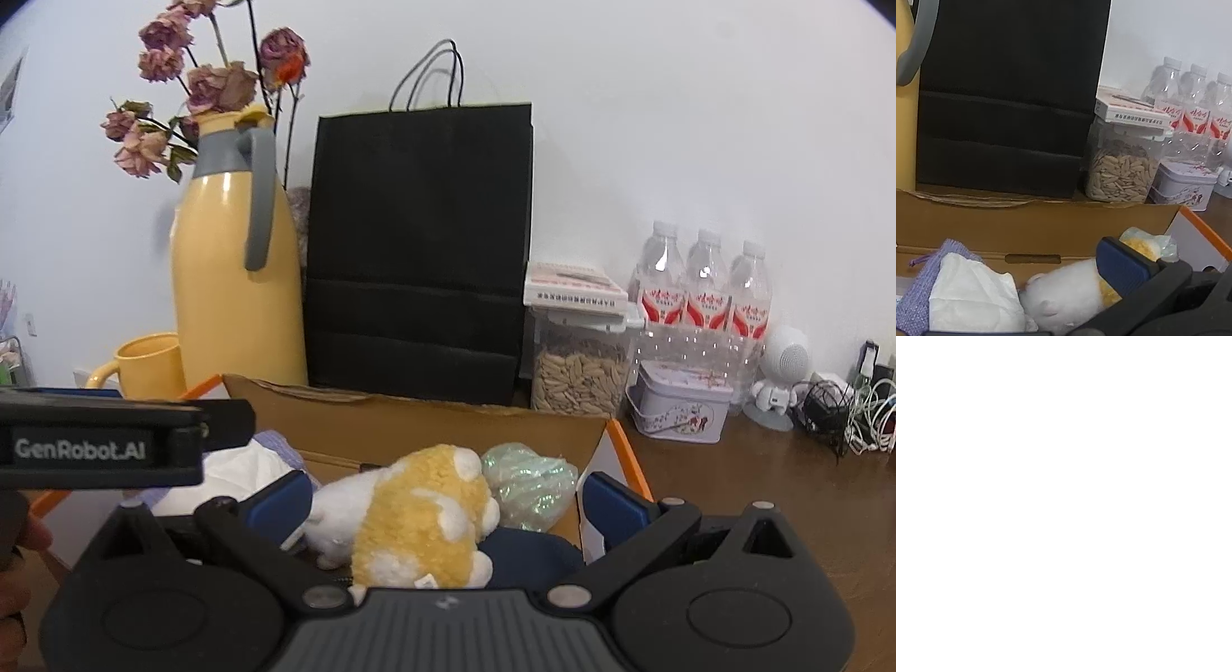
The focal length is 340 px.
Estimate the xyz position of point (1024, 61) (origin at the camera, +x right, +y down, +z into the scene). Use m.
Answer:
(-0.048, -0.137, 0.419)

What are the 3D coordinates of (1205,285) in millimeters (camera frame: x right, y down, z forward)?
(43, 34, 90)

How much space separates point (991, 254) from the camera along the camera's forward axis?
0.327 m

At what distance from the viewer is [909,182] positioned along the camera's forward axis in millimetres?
340

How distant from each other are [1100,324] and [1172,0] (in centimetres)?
60.3

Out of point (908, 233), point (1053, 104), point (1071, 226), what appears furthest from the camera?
point (1053, 104)

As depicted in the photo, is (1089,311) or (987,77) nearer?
(1089,311)

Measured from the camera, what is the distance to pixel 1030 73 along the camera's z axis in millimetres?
425

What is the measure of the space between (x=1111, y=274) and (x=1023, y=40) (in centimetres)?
35.2

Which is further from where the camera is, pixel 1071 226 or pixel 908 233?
pixel 1071 226

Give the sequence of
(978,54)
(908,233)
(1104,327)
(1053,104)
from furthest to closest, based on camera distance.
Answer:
1. (1053,104)
2. (978,54)
3. (908,233)
4. (1104,327)

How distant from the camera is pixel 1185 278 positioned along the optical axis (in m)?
0.091

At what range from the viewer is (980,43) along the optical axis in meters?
0.401

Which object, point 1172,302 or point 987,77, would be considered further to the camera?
point 987,77

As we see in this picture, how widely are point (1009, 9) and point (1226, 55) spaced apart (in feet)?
1.484

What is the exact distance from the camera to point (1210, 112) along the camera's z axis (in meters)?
0.591

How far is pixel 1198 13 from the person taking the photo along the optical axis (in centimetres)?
55.5

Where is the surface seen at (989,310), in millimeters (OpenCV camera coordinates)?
(-44, 92, 199)

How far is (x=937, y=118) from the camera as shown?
0.419 metres

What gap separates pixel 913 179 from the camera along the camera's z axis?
0.353 metres

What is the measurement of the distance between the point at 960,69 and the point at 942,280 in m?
0.293

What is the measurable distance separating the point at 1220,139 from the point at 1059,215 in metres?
0.420

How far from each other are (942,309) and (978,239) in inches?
5.40
